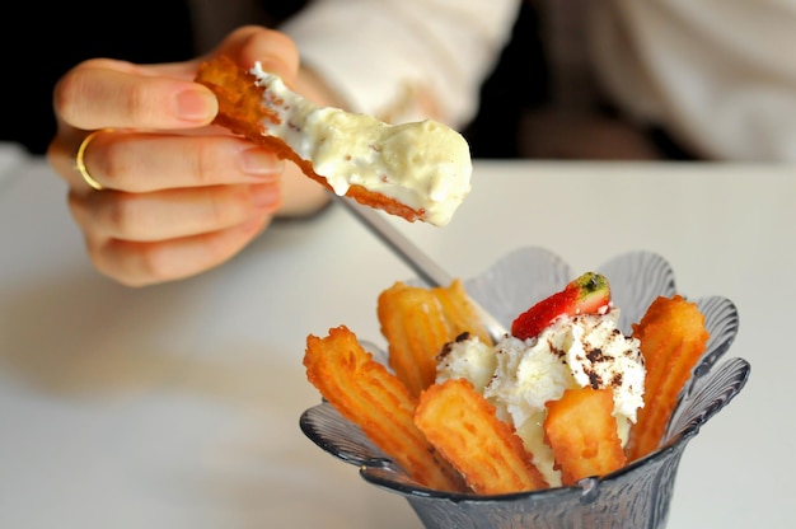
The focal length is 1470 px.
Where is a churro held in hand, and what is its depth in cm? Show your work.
Position in the image: (346, 145)
Opposite edges: (196, 79), (466, 193)
Size in pixels = √((466 − 196)² + (193 − 79)²) = 293 px
Real size ≈ 8.6 cm
Depth = focal length × real size ÷ size in pixels = 1470 × 8.6 ÷ 293 = 43.1 cm
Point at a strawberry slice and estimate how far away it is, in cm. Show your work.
Position in the image: (565, 304)
Opposite edges: (511, 331), (607, 282)
Size in pixels = √((607 − 511)² + (331 − 282)²) = 108 px
Real size ≈ 3.3 cm
Depth = focal length × real size ÷ size in pixels = 1470 × 3.3 ÷ 108 = 44.9 cm
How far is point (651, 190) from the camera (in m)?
0.65
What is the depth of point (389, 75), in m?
0.72
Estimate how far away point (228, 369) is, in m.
0.57
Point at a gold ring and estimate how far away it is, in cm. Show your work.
Position in the image: (82, 160)
Opposite edges: (85, 182), (89, 134)
Size in pixels = √((89 − 85)² + (182 − 134)²) = 48 px
Real size ≈ 1.9 cm
Depth = focal length × real size ÷ size in pixels = 1470 × 1.9 ÷ 48 = 58.2 cm
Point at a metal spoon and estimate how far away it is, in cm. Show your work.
Position in the image: (416, 258)
Opposite edges: (332, 193), (505, 335)
Size in pixels = √((505 − 332)² + (335 − 193)²) = 224 px
Real size ≈ 8.2 cm
Depth = focal length × real size ÷ size in pixels = 1470 × 8.2 ÷ 224 = 53.8 cm
